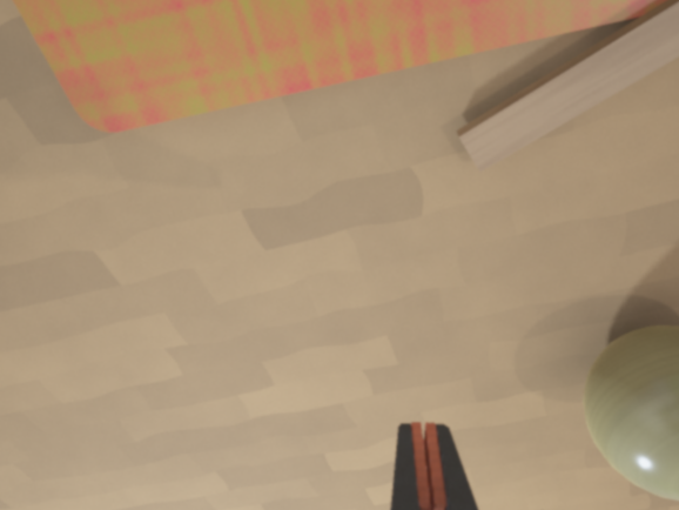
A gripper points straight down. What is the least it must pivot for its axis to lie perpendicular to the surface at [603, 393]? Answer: 90°
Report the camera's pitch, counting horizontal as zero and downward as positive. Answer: 55°
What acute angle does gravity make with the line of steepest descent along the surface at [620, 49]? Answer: 90°
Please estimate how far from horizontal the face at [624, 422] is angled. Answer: 64°
